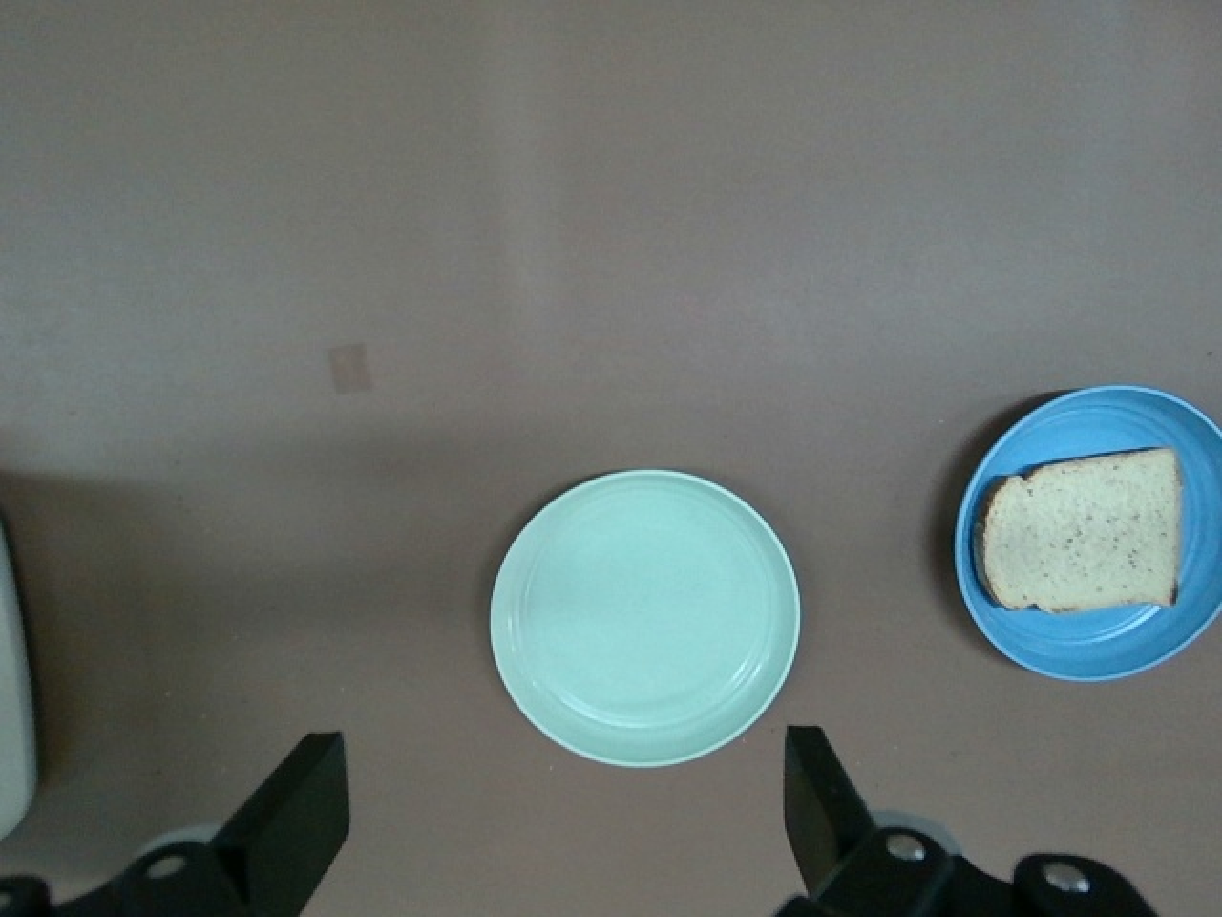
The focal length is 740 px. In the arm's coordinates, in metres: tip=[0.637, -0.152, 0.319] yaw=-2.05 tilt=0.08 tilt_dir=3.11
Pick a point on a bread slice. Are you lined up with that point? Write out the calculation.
Bread slice: pixel (1075, 535)
Spot straight below the gripper: (585, 491)
Error right in the picture: about 0.322 m
Error up in the picture: about -0.037 m
Picture right, in the arm's axes = (cos(yaw), sin(yaw)) = (cos(-2.05), sin(-2.05)) = (-0.461, -0.887)
Picture up, in the arm's axes = (-sin(yaw), cos(yaw)) = (0.887, -0.461)
Move = error right * picture right + error up * picture up = 0.322 * (-0.461, -0.887) + (-0.037) * (0.887, -0.461) = (-0.181, -0.269) m
New position = tip + move = (0.637, -0.152) + (-0.181, -0.269) = (0.456, -0.421) m
Distance to move = sqrt((-0.181)^2 + (-0.269)^2) = 0.324 m
Lined up (within 0.02 m)? 0.324 >= 0.02, so no
